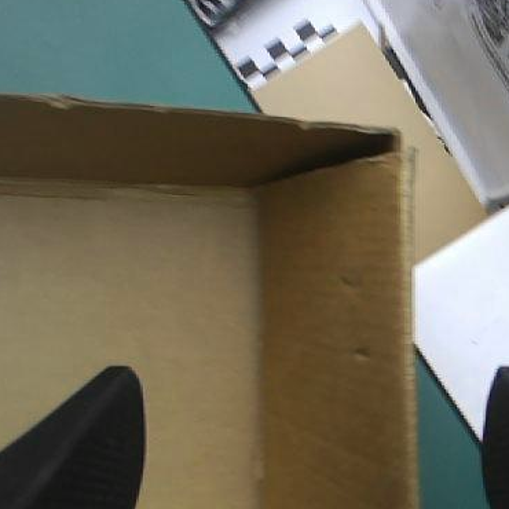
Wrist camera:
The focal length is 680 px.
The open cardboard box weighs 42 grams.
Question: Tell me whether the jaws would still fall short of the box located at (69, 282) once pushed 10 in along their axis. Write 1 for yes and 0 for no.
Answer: 0

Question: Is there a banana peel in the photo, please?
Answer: No, there is no banana peel in view.

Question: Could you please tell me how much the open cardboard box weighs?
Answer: The open cardboard box weighs 42 grams.

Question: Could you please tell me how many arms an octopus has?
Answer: Eight arms

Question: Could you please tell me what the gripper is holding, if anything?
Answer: The gripper does not appear to be holding anything.

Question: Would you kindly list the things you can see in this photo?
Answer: Open cardboard box, black gripper fingers, teal surface, black-and-white checkered pattern, flat tan piece, white and grey items

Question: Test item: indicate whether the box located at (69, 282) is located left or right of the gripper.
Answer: left

